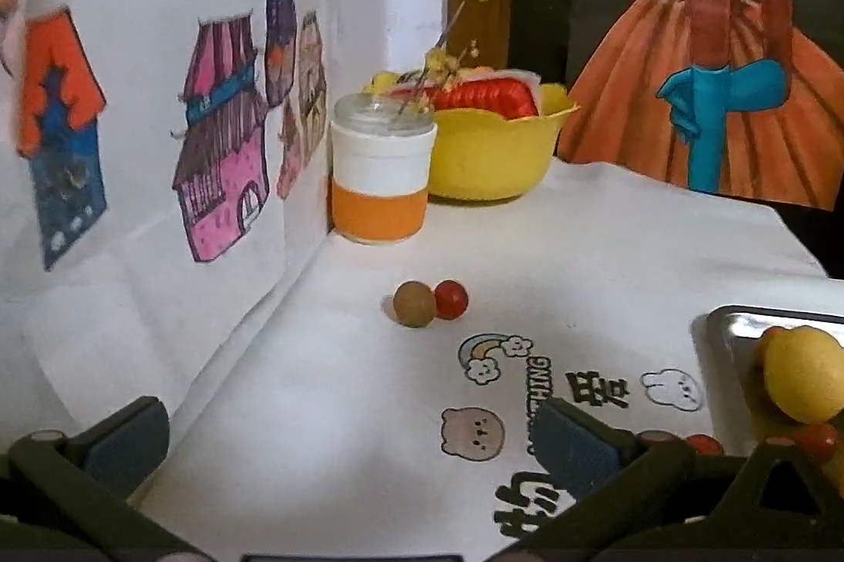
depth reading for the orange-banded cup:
43 cm
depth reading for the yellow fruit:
24 cm
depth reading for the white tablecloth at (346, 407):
29 cm
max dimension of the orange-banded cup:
12 cm
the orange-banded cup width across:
8 cm
